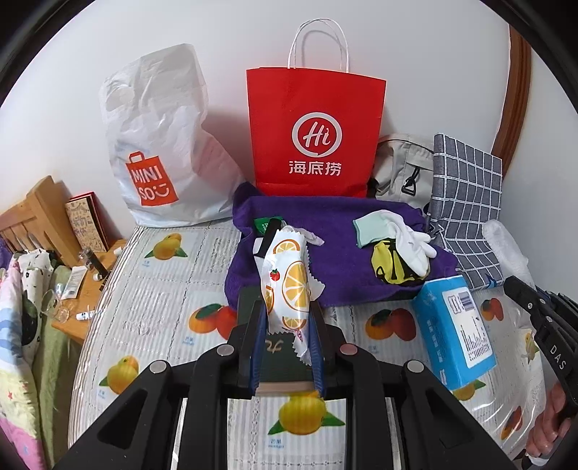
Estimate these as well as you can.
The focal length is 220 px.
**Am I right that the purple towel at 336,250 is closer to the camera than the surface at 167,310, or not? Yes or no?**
no

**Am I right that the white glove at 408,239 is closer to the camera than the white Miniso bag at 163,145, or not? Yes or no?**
no

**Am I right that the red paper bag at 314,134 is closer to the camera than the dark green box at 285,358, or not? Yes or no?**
no

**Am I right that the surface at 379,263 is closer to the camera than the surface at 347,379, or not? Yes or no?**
no

